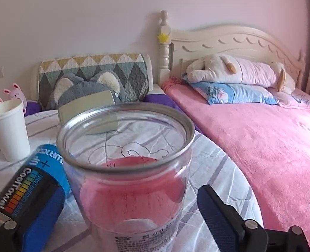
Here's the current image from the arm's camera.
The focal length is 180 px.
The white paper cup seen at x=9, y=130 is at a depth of 0.213 meters.
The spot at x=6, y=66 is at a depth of 0.952 meters.
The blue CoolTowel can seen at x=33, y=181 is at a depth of 0.137 meters.
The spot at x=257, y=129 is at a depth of 0.742 meters.
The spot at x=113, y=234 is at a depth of 0.081 meters.
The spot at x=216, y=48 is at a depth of 1.244 meters.
